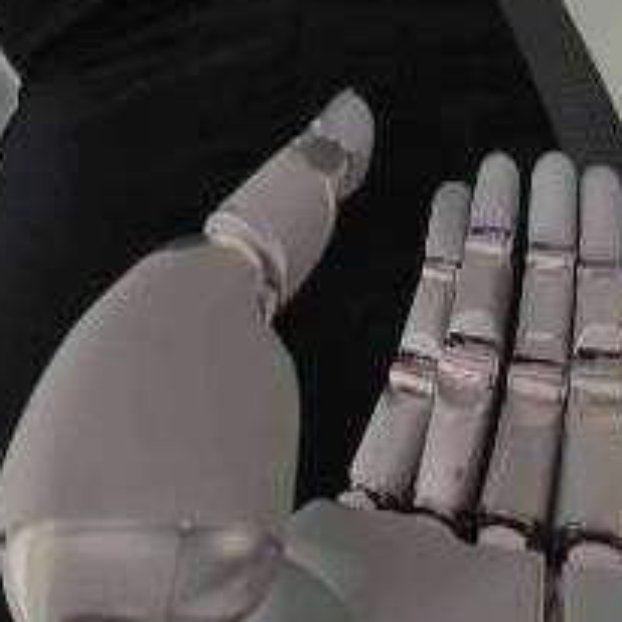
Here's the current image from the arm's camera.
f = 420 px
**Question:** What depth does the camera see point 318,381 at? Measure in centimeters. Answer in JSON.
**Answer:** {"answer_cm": 73.3}

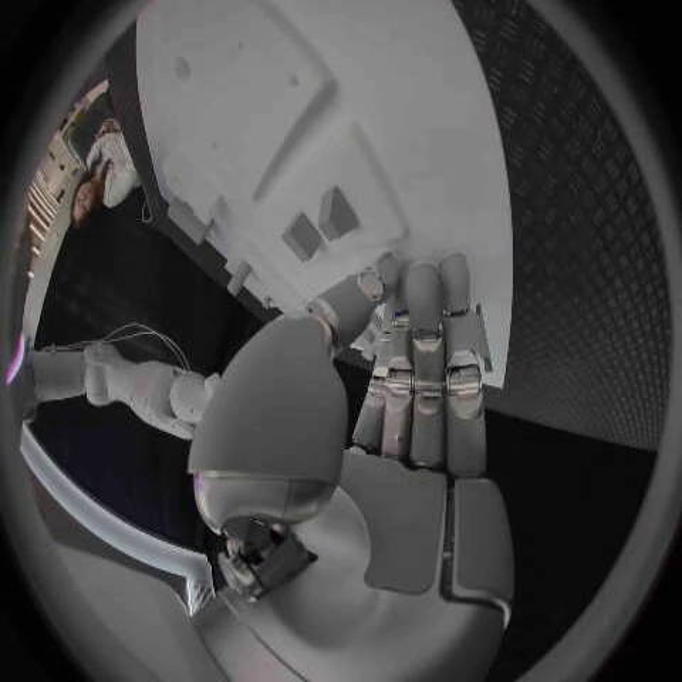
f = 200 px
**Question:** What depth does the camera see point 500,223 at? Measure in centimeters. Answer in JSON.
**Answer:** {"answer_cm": 6.3}

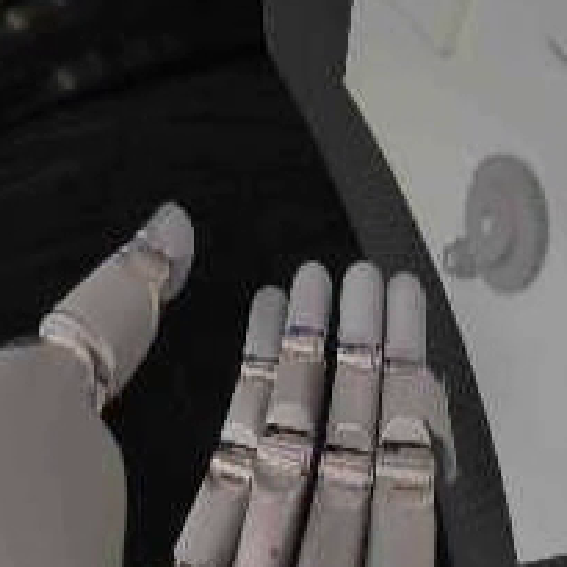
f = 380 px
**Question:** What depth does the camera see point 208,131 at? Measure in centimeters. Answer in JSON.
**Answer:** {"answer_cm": 112.4}

